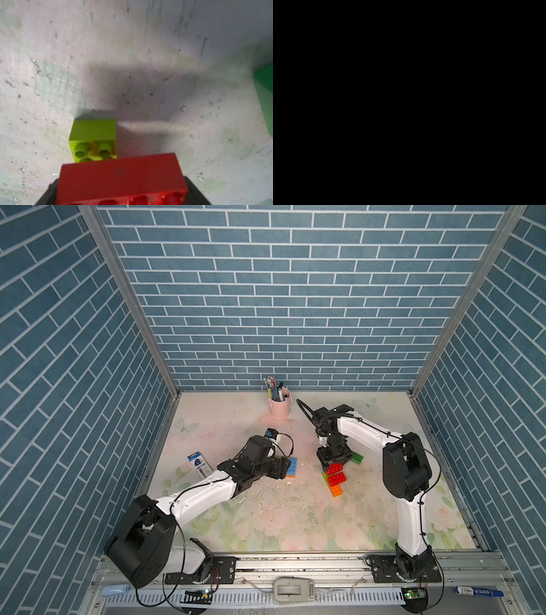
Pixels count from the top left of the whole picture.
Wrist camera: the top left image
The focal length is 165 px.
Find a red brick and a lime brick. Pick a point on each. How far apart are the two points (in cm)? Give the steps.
Red brick: at (121, 182), depth: about 7.8 cm
Lime brick: at (92, 134), depth: about 11.4 cm
Difference across the image: about 2.3 cm
Depth difference = 11.4 - 7.8 = 3.6 cm
Distance = sqrt(difference across the image^2 + depth difference^2) = sqrt(2.3^2 + 3.6^2) = 4.3 cm
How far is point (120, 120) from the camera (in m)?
0.127
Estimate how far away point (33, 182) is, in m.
0.173
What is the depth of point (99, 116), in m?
0.125
